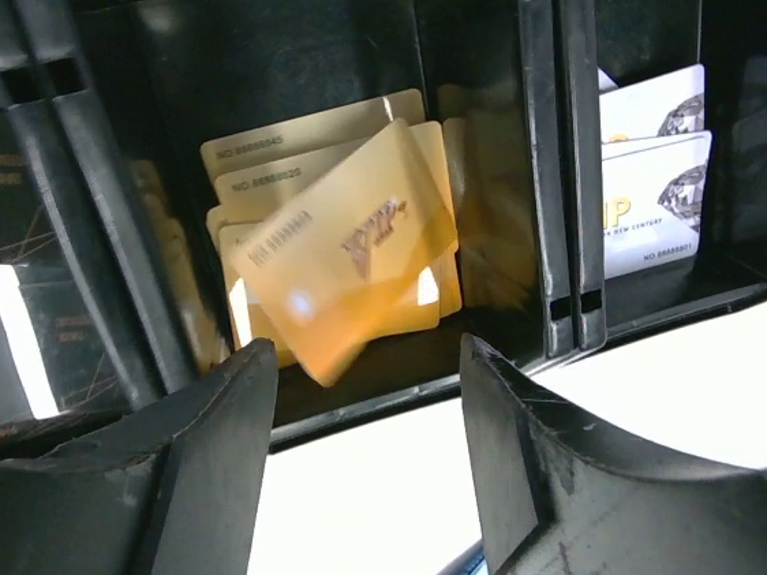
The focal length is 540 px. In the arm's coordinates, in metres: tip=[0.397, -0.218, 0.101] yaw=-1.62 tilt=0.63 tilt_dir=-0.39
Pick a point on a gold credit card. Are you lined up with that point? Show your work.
Gold credit card: pixel (326, 267)
Spot straight below the gripper: (335, 295)
Gap right in the image ≈ -0.003 m
Gap up in the image ≈ 0.011 m
Image right, in the arm's axes = (cos(yaw), sin(yaw)) = (cos(-1.62), sin(-1.62)) = (-0.049, -0.999)
Image up, in the arm's axes = (-sin(yaw), cos(yaw)) = (0.999, -0.049)
Move = gap right × image right + gap up × image up = -0.003 × (-0.049, -0.999) + 0.011 × (0.999, -0.049) = (0.011, 0.002) m
New position = tip + move = (0.397, -0.218) + (0.011, 0.002) = (0.408, -0.216) m
Distance to move = √(0.011² + 0.002²) = 0.011 m
Lined up (within 0.02 m)? 0.011 < 0.02, so yes
